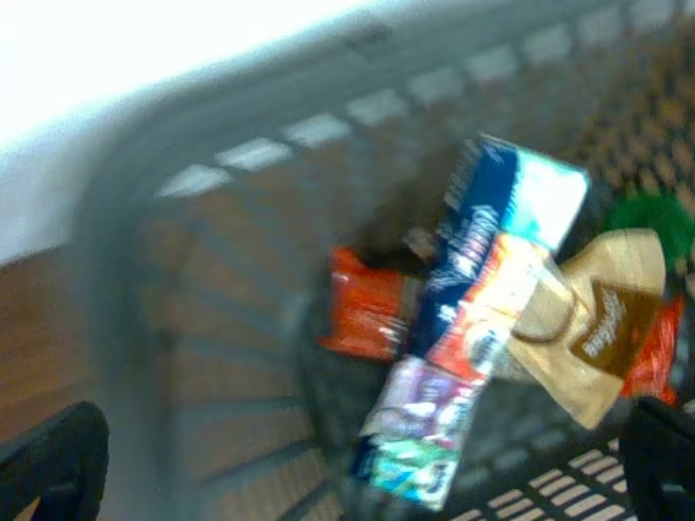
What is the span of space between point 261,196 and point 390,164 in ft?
0.296

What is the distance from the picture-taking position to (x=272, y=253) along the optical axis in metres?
0.360

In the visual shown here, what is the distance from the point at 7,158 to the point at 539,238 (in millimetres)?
417

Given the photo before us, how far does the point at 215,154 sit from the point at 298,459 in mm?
236

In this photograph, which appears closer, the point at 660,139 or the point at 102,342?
the point at 102,342

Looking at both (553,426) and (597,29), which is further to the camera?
(553,426)

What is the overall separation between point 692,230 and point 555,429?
0.197m

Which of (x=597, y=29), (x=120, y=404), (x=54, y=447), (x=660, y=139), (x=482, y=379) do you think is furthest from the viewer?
(x=660, y=139)

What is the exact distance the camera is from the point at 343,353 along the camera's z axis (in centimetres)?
42.6

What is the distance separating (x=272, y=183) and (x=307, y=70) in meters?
0.080

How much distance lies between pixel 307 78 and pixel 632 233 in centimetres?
26.7

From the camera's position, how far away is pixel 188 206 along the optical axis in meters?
0.265

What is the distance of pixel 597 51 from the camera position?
0.985ft

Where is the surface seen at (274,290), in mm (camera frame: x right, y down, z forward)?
(-59, 25, 395)

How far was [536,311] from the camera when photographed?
353 millimetres

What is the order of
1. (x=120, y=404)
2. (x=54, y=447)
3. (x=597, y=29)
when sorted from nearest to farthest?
1. (x=54, y=447)
2. (x=120, y=404)
3. (x=597, y=29)

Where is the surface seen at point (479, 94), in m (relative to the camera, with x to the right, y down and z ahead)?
(0.084, -0.105, 0.291)

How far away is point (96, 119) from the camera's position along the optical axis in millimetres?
395

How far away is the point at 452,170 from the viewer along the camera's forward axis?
1.193 feet

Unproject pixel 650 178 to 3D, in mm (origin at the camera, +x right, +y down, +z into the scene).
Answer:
(270, -73, 395)

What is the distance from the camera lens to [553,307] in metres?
0.344

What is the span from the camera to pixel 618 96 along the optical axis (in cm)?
35.2

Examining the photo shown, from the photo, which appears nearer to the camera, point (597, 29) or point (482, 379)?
point (597, 29)
